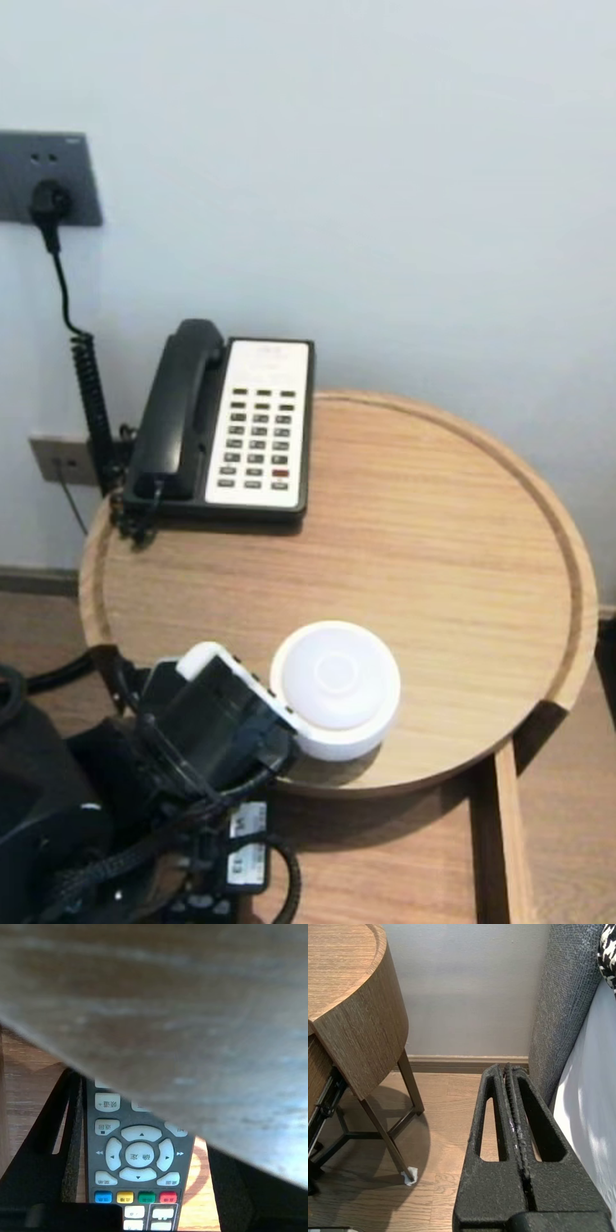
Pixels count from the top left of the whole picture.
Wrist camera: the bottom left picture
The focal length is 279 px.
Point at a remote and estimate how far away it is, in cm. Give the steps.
Position in the image: (138, 1163)
Opposite edges: (85, 1154), (191, 1154)
Size in the image = 191 - 85 = 106 px
Real size ≈ 4.9 cm
Distance from the camera = focal length · real size / size in the image = 279 · 4.9 / 106 = 12.9 cm
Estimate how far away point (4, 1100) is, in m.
0.124
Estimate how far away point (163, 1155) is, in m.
0.127
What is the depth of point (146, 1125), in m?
0.120
